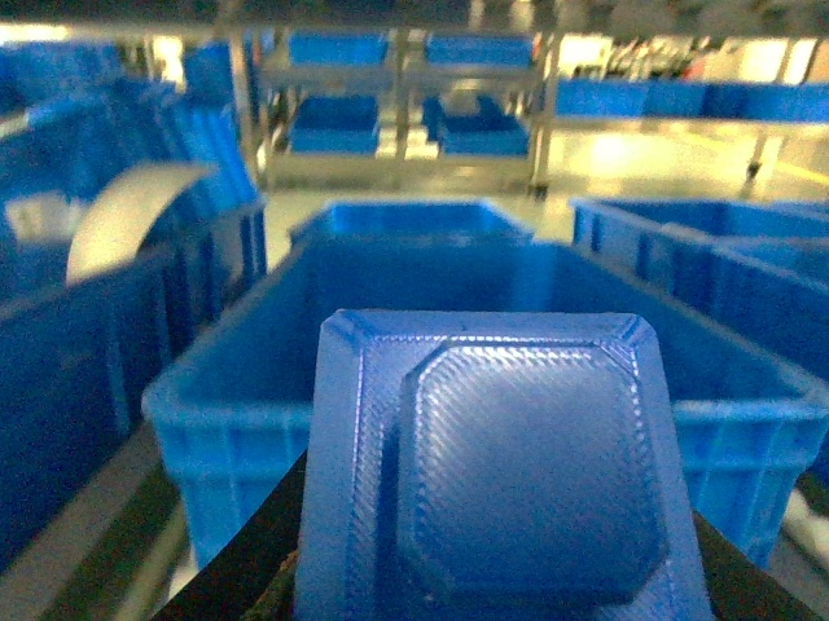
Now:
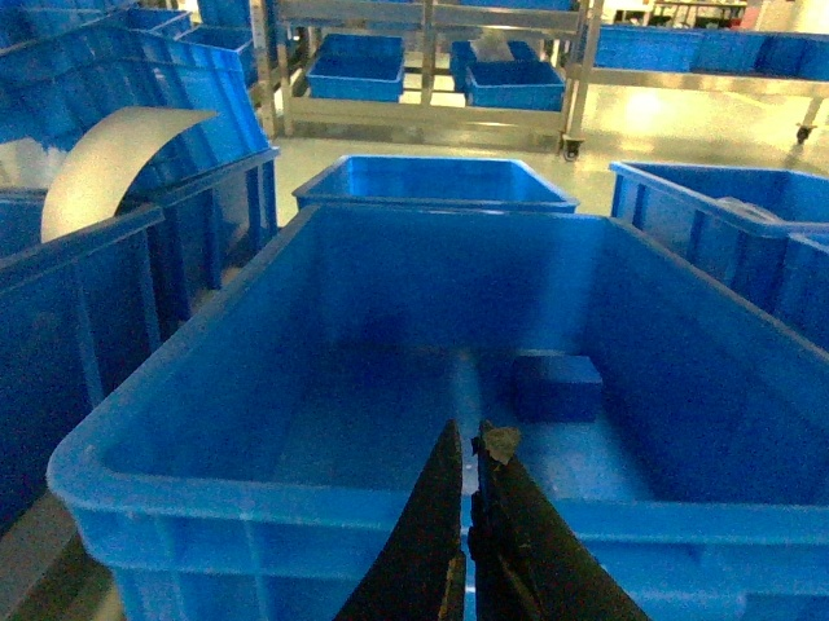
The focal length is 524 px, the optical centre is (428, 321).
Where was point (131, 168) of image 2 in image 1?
[148, 213]
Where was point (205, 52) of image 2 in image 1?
[203, 115]
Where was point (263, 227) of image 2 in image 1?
[255, 269]
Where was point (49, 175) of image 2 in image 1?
[70, 225]
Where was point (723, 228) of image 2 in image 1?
[663, 247]
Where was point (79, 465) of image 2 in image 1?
[164, 400]
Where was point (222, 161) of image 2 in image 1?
[219, 211]
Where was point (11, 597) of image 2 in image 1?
[70, 561]
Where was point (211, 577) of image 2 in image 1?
[258, 480]
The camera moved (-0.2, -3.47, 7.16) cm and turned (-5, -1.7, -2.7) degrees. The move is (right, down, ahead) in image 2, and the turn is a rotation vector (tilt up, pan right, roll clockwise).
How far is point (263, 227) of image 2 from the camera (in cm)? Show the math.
In image 1: (255, 269)
Lens distortion: small
With the camera's turn undone = (255, 269) rotated by (5, 1.7, 2.7) degrees = (274, 215)
Parallax in y = 215 - 227 = -12 px
Pixels from centre = 215 - 321 = -106 px
Depth = (focal length * move down - pixels from centre * move ahead) / parallax = (524 * (-3.47) - (-106) * 7.16) / (-12) = (-1818.28 - (-758.96)) / (-12) = -1059.32 / (-12) = 88.3 cm
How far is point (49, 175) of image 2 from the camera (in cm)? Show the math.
In image 1: (70, 225)
Lens distortion: small
With the camera's turn undone = (70, 225) rotated by (5, 1.7, 2.7) degrees = (91, 163)
Parallax in x = 91 - 49 = 42 px
Pixels from centre = 91 - 428 = -337 px
Depth = (focal length * move right - pixels from centre * move ahead) / parallax = (524 * (-0.2) - (-337) * 7.16) / 42 = (-104.8 - (-2412.92)) / 42 = 2308.12 / 42 = 55.0 cm
